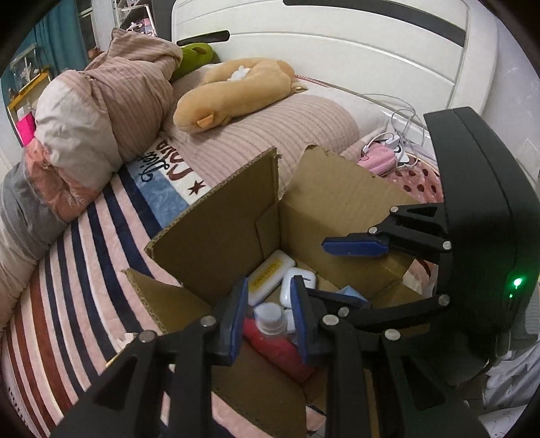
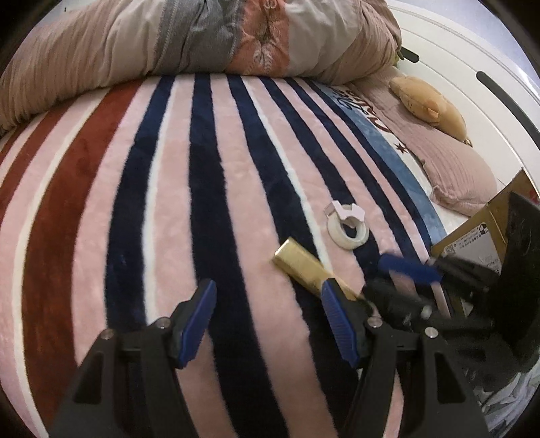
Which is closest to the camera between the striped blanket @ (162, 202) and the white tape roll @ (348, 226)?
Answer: The striped blanket, it seems.
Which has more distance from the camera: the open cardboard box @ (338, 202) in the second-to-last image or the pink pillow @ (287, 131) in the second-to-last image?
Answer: That's the pink pillow.
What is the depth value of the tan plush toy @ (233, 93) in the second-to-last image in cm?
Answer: The depth is 34.6 cm.
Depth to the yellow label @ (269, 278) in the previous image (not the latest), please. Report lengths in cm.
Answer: About 25.9 cm from the camera.
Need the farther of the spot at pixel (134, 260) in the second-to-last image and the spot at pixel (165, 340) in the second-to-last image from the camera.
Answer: The spot at pixel (134, 260) in the second-to-last image is more distant.
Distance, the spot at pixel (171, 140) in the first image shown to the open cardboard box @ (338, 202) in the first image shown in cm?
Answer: Roughly 51.0 cm in a straight line.
